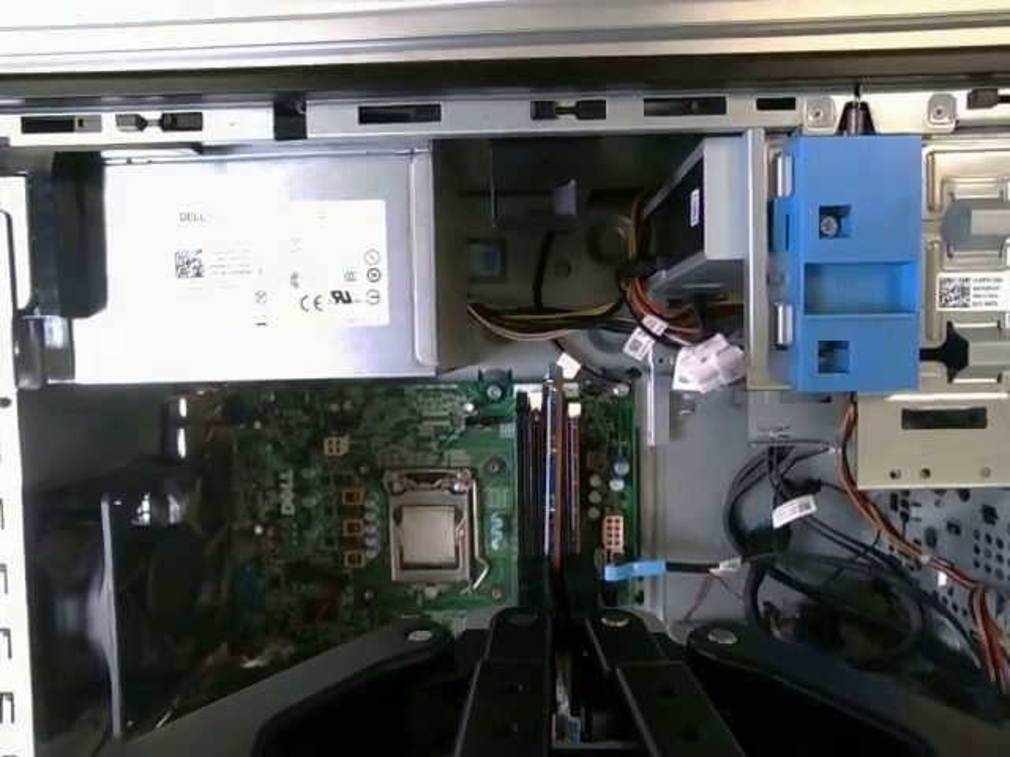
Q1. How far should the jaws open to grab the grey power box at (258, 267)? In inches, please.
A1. 3.0 inches

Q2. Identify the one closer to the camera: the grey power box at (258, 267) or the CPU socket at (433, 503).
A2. The grey power box

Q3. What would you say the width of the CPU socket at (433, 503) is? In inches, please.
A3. 1.8 inches

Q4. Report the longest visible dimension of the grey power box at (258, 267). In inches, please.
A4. 4.6 inches

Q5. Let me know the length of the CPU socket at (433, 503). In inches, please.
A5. 2.6 inches

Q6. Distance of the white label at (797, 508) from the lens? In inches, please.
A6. 13.0 inches

